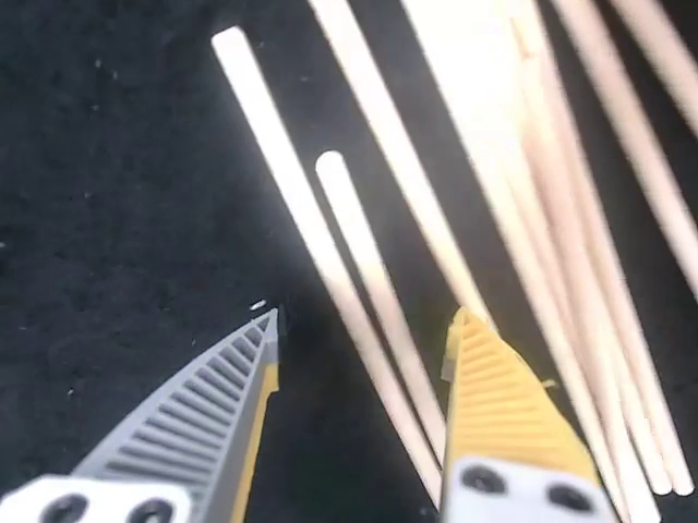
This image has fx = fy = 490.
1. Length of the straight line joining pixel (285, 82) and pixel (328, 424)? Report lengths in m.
0.10 m.
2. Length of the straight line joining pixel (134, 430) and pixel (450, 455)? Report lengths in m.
0.05 m.
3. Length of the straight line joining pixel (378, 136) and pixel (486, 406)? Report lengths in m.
0.07 m.
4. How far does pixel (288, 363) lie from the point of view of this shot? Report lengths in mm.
142 mm.
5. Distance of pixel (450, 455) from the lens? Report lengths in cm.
8 cm.
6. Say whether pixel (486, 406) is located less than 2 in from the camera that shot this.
Nope.
